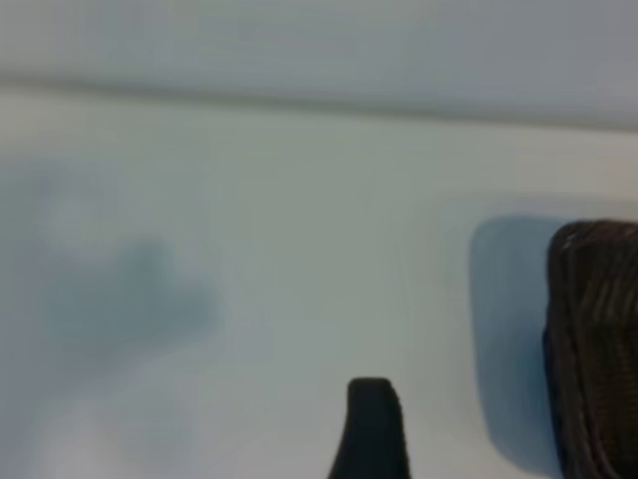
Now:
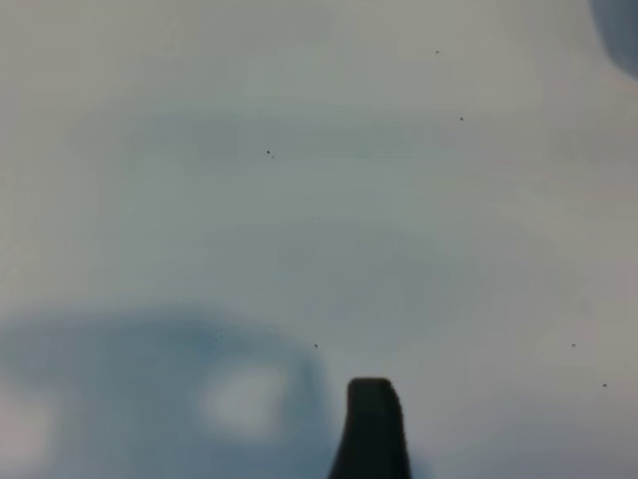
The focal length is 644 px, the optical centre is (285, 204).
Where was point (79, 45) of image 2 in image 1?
[51, 429]
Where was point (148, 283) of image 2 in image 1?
out of view
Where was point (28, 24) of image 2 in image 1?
[5, 403]
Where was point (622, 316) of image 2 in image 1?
out of view
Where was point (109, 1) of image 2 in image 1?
[78, 378]
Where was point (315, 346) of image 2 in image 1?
out of view
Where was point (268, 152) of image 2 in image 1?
out of view
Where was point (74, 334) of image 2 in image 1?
out of view
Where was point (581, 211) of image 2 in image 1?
out of view
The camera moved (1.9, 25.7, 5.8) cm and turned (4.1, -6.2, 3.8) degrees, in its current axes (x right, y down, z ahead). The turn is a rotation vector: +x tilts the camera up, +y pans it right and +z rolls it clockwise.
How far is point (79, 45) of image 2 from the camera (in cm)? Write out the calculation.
Match in image 1: (51, 429)
Lens distortion: small
Without the rotation = (51, 429) rotated by (-4.1, 6.2, -3.8) degrees = (138, 487)
Disparity in y = 487 - 45 = 442 px
Pixels from centre = 487 - 204 = 283 px
Depth = (focal length × move down - pixels from centre × move ahead) / disparity = (644 × 25.7 - 283 × 5.8) / 442 = (16550.8 - 1641.4) / 442 = 14909.4 / 442 = 33.7 cm
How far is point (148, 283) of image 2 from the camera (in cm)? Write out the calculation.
Match in image 1: out of view, so can't triangulate
Estimated depth ≈ 27.7 cm
